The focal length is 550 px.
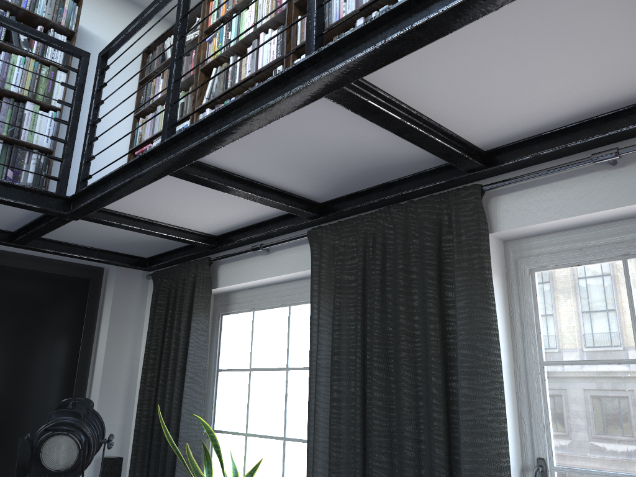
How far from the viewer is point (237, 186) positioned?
2.39m

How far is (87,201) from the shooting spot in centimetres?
254

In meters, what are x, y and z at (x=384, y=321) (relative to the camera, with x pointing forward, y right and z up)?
(2.22, 0.27, -0.42)

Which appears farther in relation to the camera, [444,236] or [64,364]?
[64,364]

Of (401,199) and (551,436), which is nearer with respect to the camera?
(551,436)

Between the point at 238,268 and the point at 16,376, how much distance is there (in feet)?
5.04

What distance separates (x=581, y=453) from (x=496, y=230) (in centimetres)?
79

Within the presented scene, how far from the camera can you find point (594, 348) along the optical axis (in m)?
1.86

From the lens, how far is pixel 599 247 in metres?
1.89

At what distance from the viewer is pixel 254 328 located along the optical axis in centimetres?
319

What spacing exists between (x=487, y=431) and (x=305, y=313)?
128 cm

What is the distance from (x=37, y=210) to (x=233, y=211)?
937 mm

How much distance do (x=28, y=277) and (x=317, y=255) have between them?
2065 mm

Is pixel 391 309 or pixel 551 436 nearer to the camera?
pixel 551 436

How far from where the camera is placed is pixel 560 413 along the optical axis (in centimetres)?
189

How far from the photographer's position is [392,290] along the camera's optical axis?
7.36 ft

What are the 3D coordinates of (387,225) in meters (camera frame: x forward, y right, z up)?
(2.33, 0.29, -0.04)

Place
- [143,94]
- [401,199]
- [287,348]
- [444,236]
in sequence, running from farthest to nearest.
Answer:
[143,94], [287,348], [401,199], [444,236]

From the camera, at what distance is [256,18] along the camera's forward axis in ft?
10.5

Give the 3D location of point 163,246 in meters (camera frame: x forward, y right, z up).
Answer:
(3.57, -1.01, -0.19)

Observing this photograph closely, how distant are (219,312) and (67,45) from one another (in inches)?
68.8

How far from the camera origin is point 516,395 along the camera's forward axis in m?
1.99

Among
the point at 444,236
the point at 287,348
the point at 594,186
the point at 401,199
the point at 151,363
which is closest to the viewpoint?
the point at 594,186
